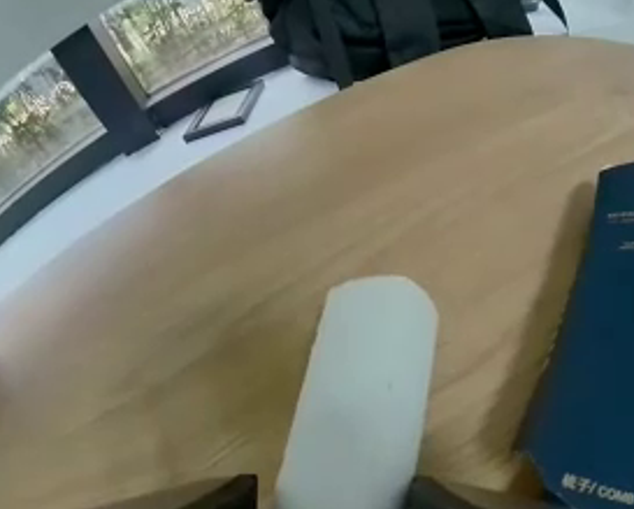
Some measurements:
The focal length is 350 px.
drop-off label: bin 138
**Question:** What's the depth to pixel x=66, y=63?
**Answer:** 0.483 m

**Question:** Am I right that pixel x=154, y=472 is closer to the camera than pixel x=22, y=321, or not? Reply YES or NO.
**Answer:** YES

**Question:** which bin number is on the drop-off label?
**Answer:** bin 138

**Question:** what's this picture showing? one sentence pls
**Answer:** A smooth white object with a rounded end sits at the gripper over a light wooden tabletop, with a dark blue box to the right.

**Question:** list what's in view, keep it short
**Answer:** white object, dark blue box, wooden table, black bag, dark frame, windows, gripper tips

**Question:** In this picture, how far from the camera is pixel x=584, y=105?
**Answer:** 0.210 m

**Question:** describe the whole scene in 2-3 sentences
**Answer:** The camera looks down at a curved-edge wooden table with a long white object in front of the gripper and a dark blue box with white lettering on the right. Behind the table are a black bag with straps and a dark-framed flat item on a white surface. Dark-framed windows at the upper left show plants outside.

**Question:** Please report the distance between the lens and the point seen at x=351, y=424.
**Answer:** 0.092 m

